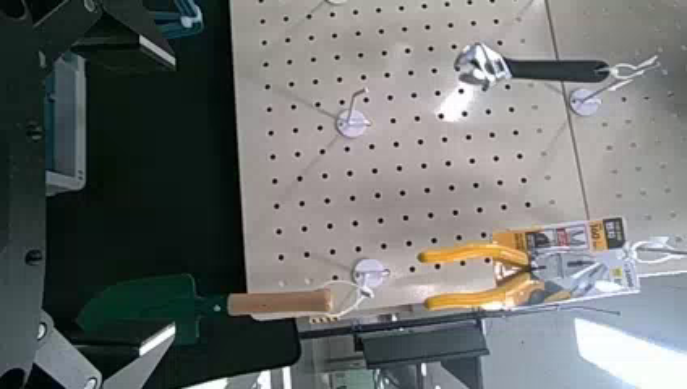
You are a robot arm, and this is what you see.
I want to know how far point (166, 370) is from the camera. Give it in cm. Point (166, 370) sits about 40.1 cm away.
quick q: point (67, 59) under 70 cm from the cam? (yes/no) yes
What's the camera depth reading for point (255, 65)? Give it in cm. Maybe 42.5 cm.
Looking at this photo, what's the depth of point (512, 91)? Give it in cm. Roughly 42.4 cm.
